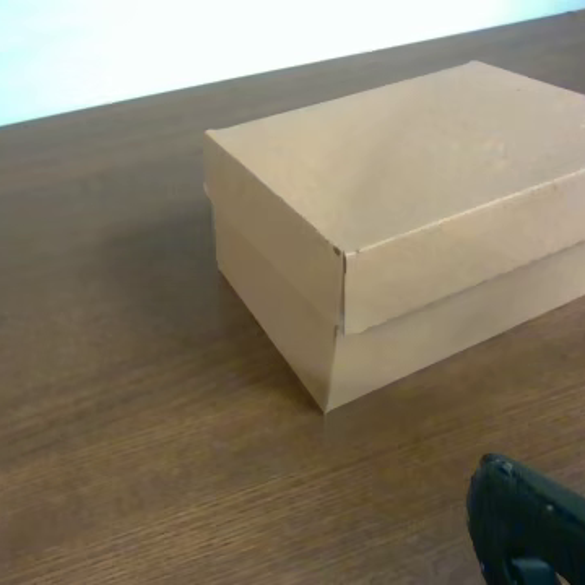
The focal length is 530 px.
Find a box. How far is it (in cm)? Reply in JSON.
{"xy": [428, 200], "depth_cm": 22.2}
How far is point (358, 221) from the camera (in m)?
0.215
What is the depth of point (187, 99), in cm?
58.0
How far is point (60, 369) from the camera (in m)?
0.309
